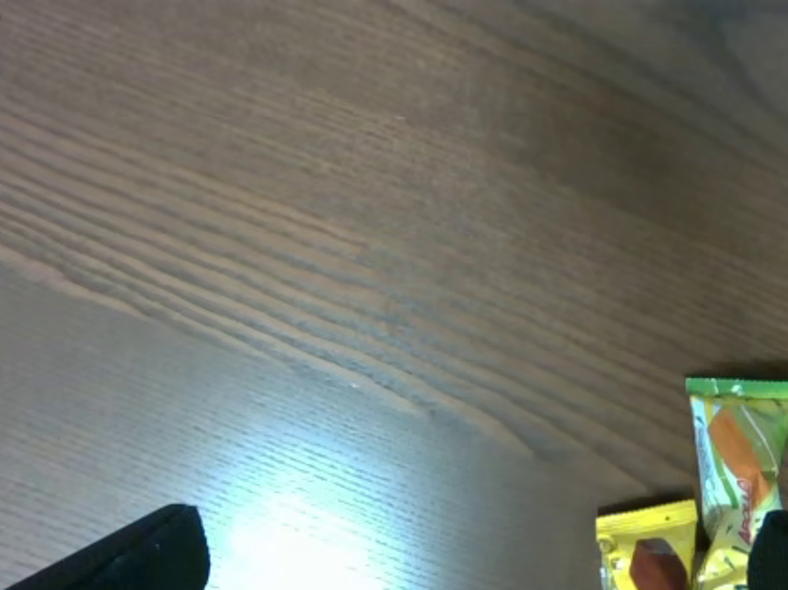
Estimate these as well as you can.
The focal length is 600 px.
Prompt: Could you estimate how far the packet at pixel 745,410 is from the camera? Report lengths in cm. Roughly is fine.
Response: 31 cm

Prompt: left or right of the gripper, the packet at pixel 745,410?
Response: right

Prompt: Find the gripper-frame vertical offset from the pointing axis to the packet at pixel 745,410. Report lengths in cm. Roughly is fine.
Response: down: 10 cm

